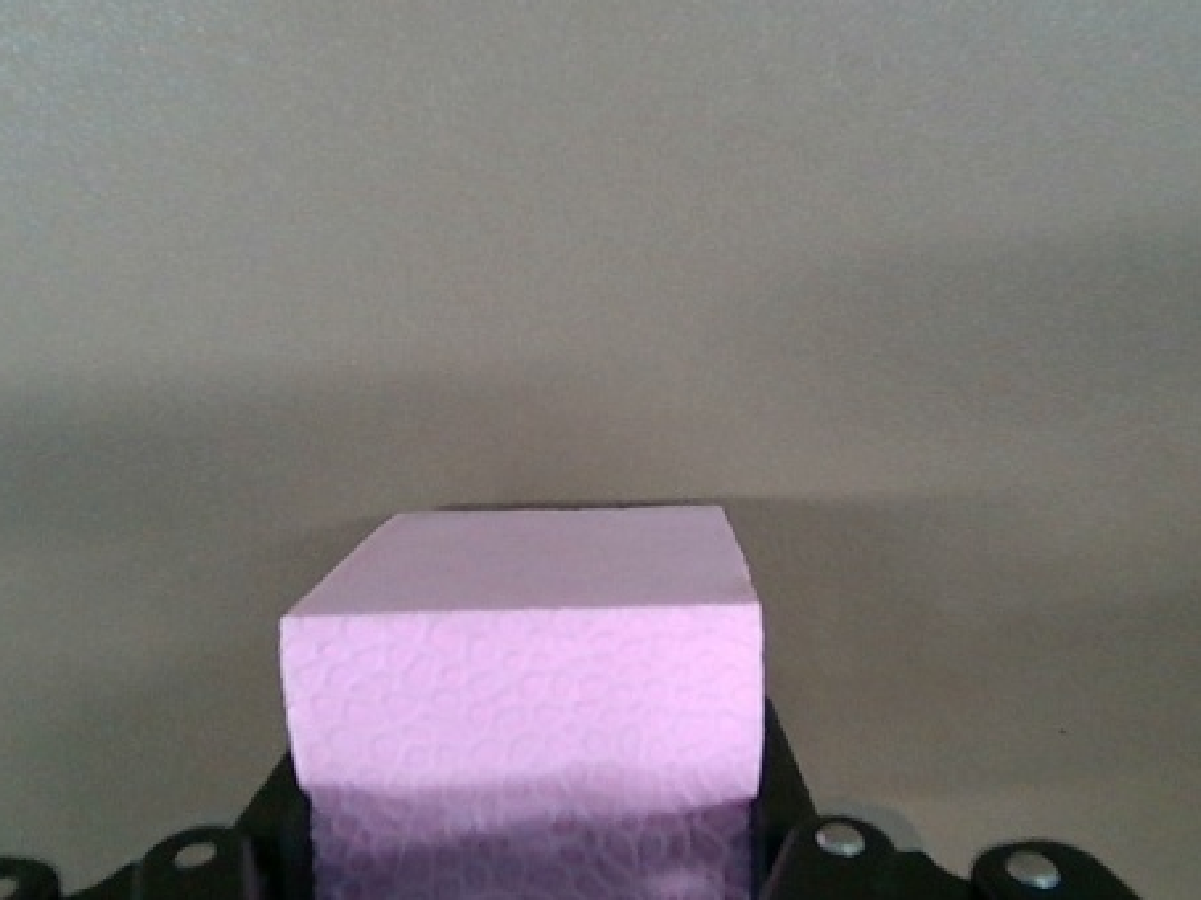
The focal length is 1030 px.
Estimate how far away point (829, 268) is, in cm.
18.0
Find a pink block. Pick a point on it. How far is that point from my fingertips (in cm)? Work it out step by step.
Where the fingertips would meet: pixel (547, 737), depth ≈ 16.4 cm
Pink block: pixel (522, 689), depth ≈ 12.3 cm
Forward = object depth - fingertip depth = 12.3 - 16.4 = -4.1 cm
Right of the fingertips ≈ 0.0 cm
Down from the fingertips ≈ -2.1 cm
Total distance = sqrt(forward^2 + right^2 + down^2) = sqrt((-4.1)^2 + 0.0^2 + (-2.1)^2) = 4.6 cm
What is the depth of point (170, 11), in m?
0.169
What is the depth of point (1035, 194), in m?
0.178
